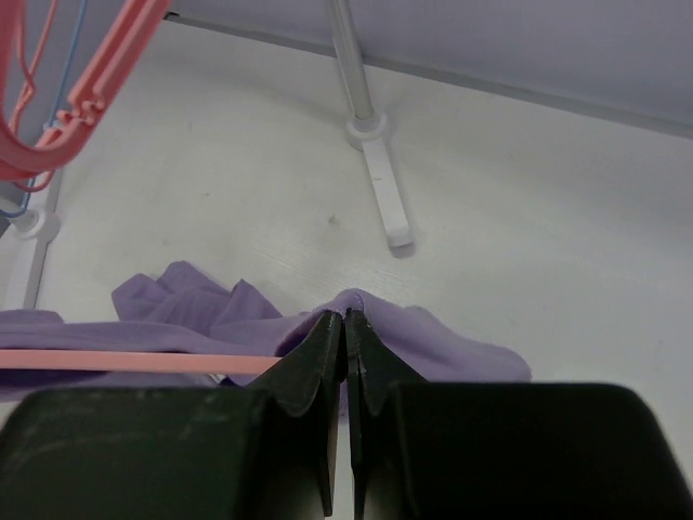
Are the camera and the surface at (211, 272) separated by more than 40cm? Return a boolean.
true
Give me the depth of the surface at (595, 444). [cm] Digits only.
3.0
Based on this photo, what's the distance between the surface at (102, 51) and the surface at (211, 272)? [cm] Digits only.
29.9
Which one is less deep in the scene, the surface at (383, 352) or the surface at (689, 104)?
surface at (383, 352)
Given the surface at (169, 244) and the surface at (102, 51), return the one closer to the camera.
surface at (102, 51)
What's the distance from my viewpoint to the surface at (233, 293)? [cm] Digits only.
53.2
